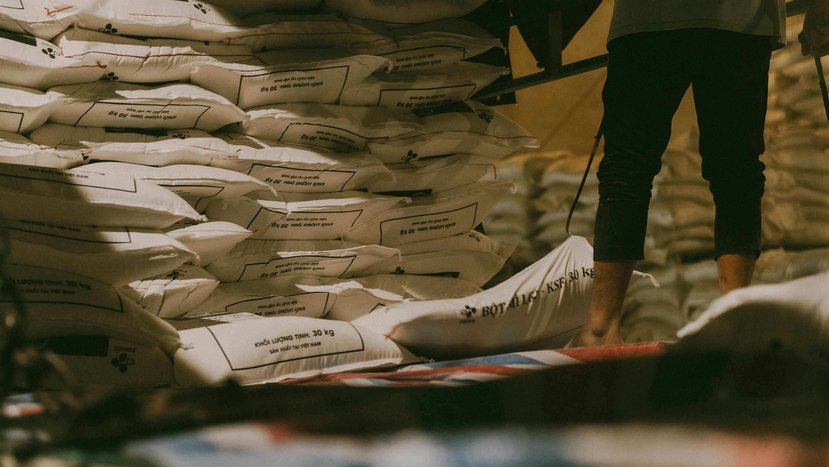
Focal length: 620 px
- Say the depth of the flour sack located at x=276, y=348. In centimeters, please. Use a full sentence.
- Measured from the camera, the flour sack located at x=276, y=348 is 161 cm away.
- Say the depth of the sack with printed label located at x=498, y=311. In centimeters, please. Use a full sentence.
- Measured from the camera, the sack with printed label located at x=498, y=311 is 183 cm away.
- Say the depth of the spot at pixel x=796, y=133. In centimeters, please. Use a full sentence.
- Measured from the camera, the spot at pixel x=796, y=133 is 239 cm away.
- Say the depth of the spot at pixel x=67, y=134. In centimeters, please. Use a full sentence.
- Measured from the camera, the spot at pixel x=67, y=134 is 204 cm away.
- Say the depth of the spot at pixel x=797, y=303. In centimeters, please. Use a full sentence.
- Measured from the camera, the spot at pixel x=797, y=303 is 82 cm away.
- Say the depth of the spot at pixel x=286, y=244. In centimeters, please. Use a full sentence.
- Measured from the camera, the spot at pixel x=286, y=244 is 242 cm away.
